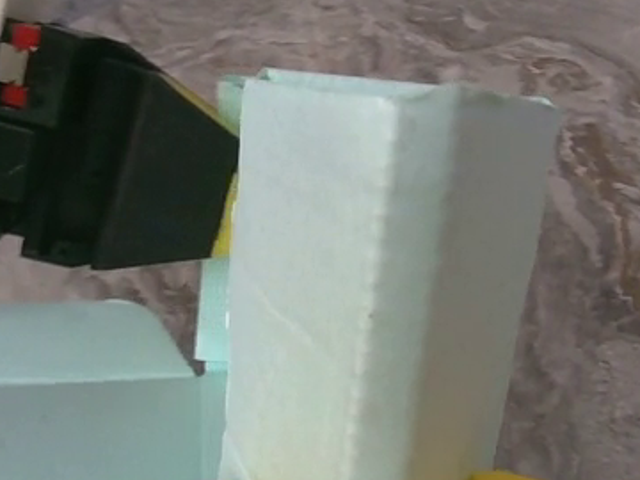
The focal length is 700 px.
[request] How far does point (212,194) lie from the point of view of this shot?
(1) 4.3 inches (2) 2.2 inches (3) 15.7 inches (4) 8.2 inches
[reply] (4) 8.2 inches
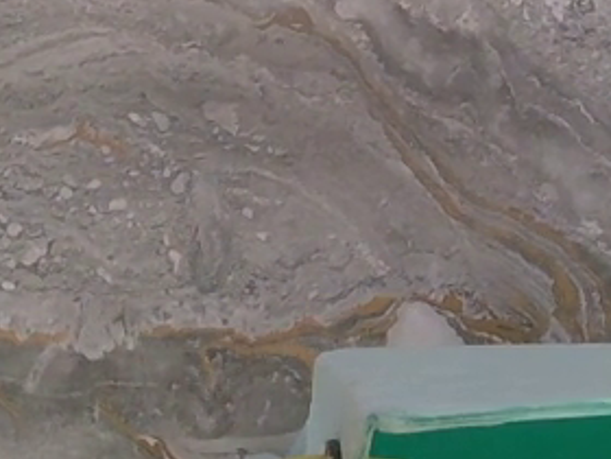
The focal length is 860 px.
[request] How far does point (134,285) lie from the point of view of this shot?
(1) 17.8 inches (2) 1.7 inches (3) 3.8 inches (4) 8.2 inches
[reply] (4) 8.2 inches
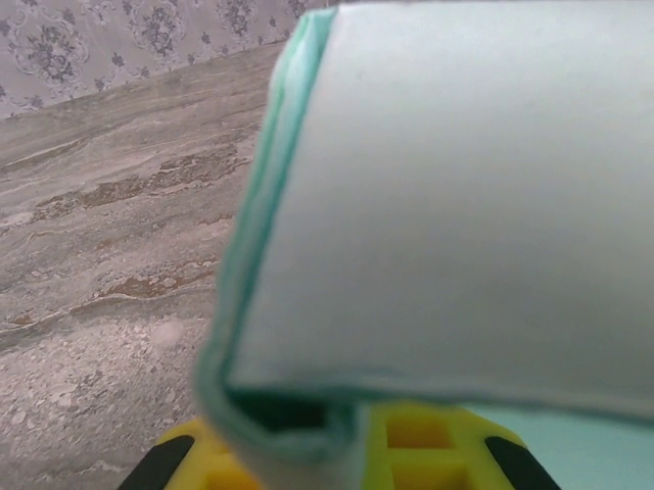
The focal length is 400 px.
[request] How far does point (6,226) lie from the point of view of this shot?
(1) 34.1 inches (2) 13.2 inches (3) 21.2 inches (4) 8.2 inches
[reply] (4) 8.2 inches
